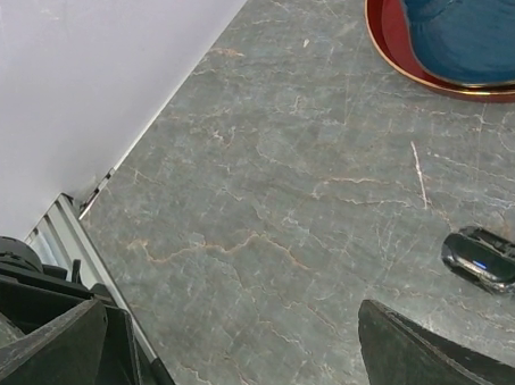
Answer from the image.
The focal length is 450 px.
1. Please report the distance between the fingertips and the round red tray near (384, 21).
42.7 cm
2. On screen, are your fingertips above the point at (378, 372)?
yes
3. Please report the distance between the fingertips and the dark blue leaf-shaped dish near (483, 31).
37.3 cm
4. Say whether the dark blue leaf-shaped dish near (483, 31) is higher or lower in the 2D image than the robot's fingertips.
higher
